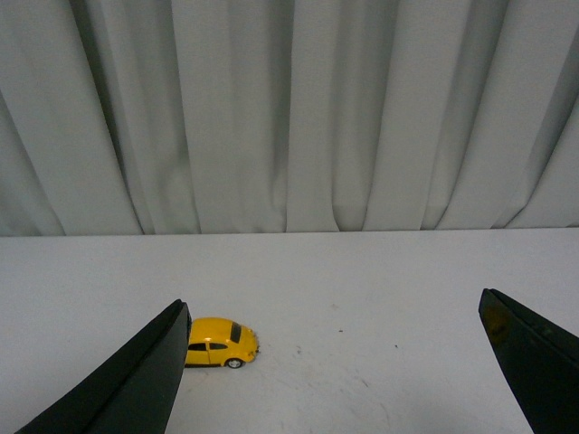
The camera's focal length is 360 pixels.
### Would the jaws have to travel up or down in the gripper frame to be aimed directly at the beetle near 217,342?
down

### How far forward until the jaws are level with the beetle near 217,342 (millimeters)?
155 mm

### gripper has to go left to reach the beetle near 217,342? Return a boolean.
true

